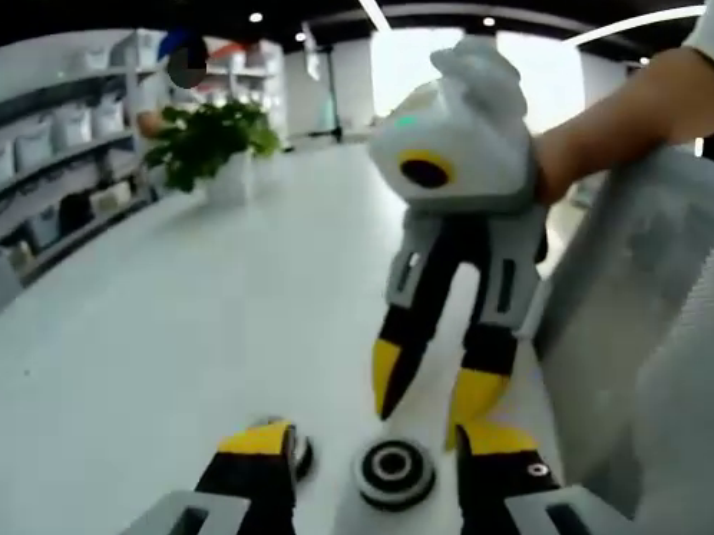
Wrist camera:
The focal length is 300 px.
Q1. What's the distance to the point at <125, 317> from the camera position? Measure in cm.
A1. That's 31.1 cm.

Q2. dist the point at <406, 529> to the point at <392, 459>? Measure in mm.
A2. approx 41 mm

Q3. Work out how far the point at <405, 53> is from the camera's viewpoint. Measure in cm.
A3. It's 416.6 cm away.

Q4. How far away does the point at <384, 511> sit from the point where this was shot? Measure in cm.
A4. It's 11.9 cm away.

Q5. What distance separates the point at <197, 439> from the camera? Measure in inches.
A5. Estimated at 6.4 in.

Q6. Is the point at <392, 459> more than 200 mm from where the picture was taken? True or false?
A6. false

